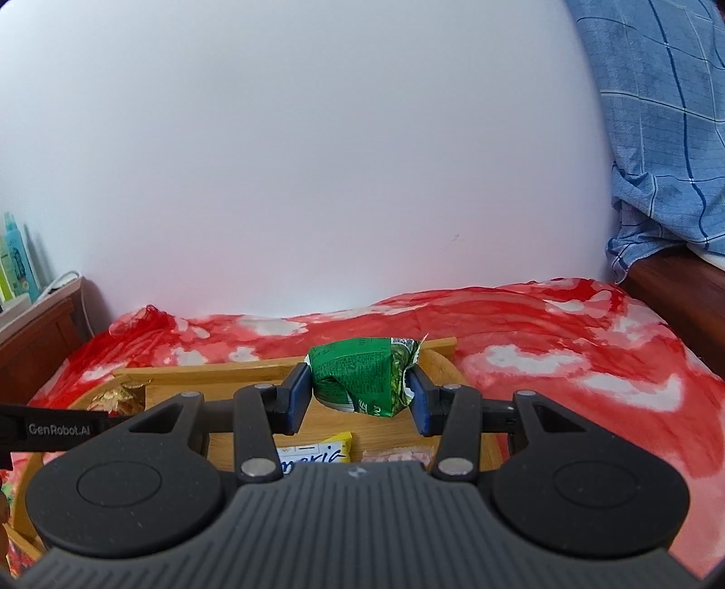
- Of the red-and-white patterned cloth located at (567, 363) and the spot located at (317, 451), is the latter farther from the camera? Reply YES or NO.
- NO
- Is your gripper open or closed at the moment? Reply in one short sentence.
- My gripper is partly closed, with its fingers around something.
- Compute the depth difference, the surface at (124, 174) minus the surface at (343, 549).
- 414 mm
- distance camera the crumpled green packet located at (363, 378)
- 132 mm
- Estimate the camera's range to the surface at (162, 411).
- 75 mm
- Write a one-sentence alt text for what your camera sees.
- A black robot gripper holds a shiny green packet above a wooden tray on a red and white patterned cloth.
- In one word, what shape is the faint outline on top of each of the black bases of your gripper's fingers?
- Oval
